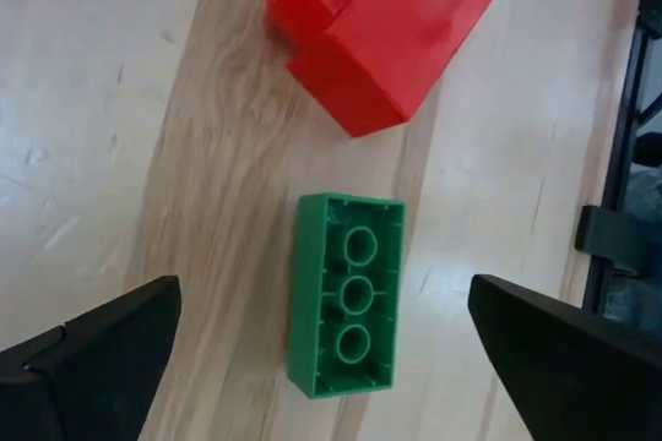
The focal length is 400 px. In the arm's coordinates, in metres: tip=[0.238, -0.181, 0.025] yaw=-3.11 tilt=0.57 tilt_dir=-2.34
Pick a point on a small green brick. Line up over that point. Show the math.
Small green brick: pixel (347, 295)
Going straight down, the gripper lands at: (303, 286)
Error right in the picture ≈ 0.017 m
Error up in the picture ≈ -0.004 m
Picture right, in the arm's axes = (cos(yaw), sin(yaw)) = (cos(-3.11), sin(-3.11)) = (-1.000, -0.032)
Picture up, in the arm's axes = (-sin(yaw), cos(yaw)) = (0.032, -1.000)
Move = error right · picture right + error up · picture up = 0.017 · (-1.000, -0.032) + (-0.004) · (0.032, -1.000) = (-0.017, 0.003) m
New position = tip + move = (0.238, -0.181) + (-0.017, 0.003) = (0.221, -0.178) m
Length of the move = √((-0.017)² + 0.003²) = 0.017 m
Lined up before the move (within 0.02 m)? 0.017 < 0.02, so yes
